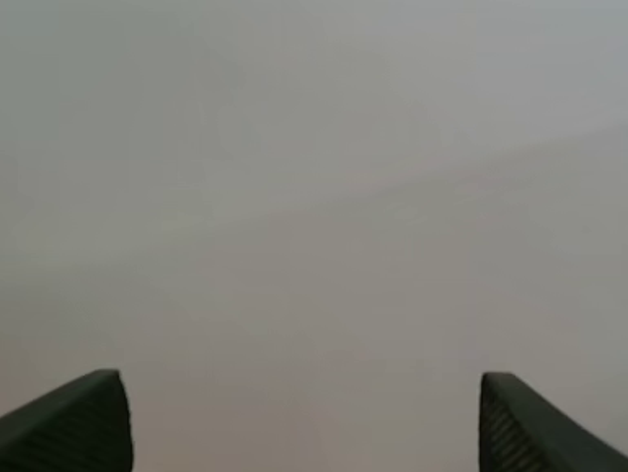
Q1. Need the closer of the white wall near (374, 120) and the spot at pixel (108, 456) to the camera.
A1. The spot at pixel (108, 456).

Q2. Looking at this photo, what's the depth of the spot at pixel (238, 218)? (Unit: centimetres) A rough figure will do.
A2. 42 centimetres.

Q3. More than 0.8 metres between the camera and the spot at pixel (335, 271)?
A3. No.

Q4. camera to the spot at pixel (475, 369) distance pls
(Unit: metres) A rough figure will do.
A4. 0.47 metres.

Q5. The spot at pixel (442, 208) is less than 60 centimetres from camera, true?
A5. Yes.

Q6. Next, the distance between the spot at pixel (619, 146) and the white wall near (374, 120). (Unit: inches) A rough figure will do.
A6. 6 inches.

